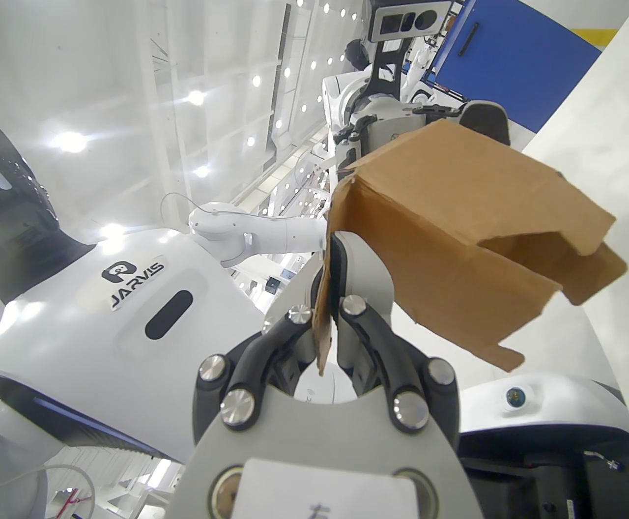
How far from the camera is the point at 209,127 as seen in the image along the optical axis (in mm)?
4396

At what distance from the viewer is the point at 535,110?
1.07 metres

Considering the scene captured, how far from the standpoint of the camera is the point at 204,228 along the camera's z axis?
1.537ft

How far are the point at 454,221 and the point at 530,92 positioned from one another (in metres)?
1.49

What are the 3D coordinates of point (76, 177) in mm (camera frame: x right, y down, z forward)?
(-3463, -1119, 3010)

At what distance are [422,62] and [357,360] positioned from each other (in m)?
2.26

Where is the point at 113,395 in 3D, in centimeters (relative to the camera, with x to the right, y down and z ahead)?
(-21.9, 14.5, 22.9)

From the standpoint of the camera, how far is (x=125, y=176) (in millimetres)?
3540

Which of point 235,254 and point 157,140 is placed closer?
point 235,254

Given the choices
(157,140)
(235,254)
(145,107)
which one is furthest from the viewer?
(157,140)

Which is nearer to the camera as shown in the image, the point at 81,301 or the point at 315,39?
the point at 81,301

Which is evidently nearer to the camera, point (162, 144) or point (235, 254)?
point (235, 254)

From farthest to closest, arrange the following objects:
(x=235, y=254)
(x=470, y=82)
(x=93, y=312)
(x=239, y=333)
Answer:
(x=470, y=82) → (x=235, y=254) → (x=239, y=333) → (x=93, y=312)

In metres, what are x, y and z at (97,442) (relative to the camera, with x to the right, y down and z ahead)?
(-0.267, 0.218, 0.248)

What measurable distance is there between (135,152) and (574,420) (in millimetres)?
5019

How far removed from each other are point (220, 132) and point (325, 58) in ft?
10.92

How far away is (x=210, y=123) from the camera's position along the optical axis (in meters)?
4.36

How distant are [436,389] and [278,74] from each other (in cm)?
664.9

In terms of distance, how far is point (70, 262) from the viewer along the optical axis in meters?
0.28

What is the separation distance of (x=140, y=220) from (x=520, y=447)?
207.29 inches

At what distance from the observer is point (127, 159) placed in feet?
11.35

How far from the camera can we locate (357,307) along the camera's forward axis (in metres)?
0.08

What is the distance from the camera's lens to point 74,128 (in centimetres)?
276.0
